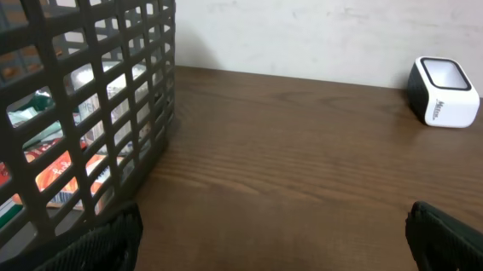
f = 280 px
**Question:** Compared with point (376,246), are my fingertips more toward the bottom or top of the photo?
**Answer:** Top.

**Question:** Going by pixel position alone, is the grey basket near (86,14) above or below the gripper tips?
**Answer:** Above.

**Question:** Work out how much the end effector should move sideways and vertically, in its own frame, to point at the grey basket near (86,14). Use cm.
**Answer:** Left: 11.6 cm; up: 5.5 cm.

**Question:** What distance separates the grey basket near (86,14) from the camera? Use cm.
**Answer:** 17.1 cm.

